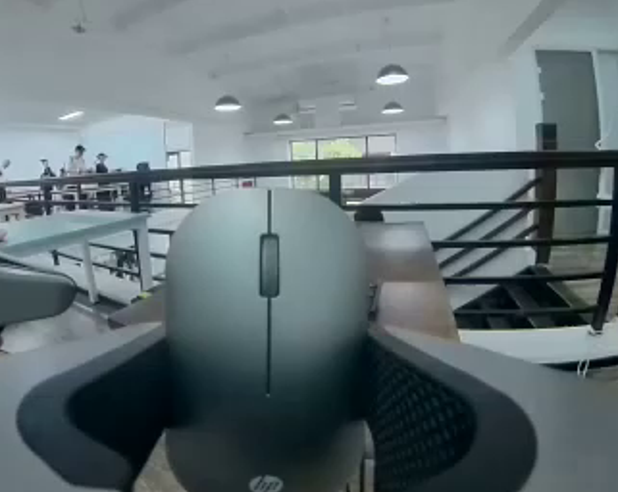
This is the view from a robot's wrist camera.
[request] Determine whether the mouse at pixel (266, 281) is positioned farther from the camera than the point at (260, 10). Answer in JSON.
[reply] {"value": false}
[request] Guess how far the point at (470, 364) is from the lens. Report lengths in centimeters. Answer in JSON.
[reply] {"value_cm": 6.5}
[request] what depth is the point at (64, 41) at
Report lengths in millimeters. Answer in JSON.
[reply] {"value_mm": 2955}
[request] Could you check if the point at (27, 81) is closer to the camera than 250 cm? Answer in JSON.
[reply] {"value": false}
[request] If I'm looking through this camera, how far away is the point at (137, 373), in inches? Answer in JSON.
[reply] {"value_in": 2.6}
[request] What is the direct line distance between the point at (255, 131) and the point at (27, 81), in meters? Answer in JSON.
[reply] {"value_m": 4.920}
